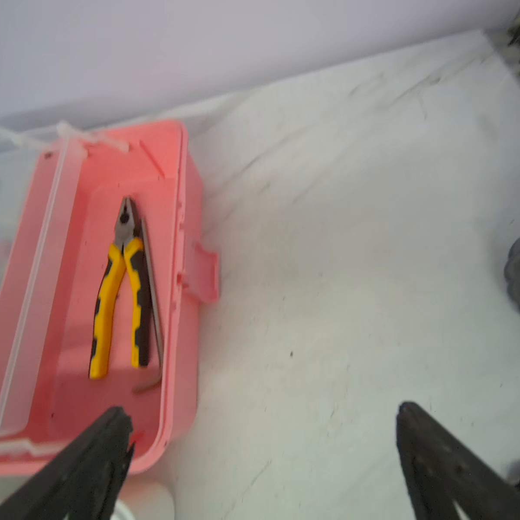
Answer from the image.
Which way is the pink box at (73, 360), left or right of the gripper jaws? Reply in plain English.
It's left for the pink box at (73, 360).

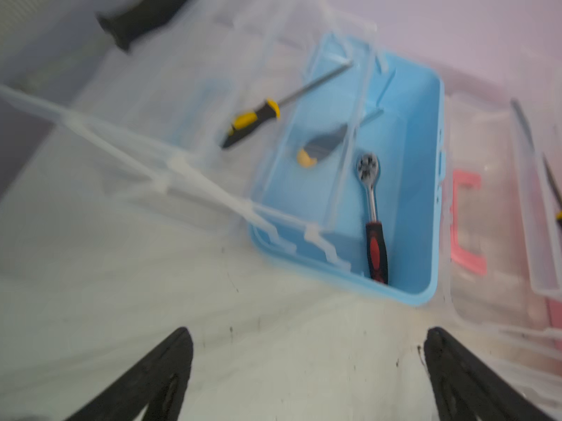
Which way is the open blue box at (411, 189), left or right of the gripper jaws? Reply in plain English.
It's right for the open blue box at (411, 189).

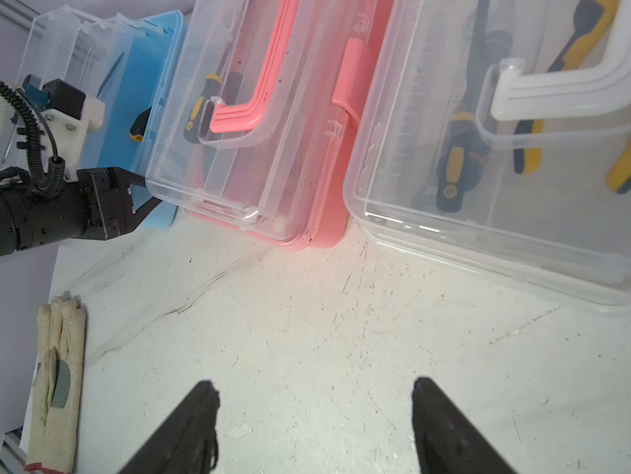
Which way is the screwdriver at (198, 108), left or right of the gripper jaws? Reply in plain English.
It's left for the screwdriver at (198, 108).

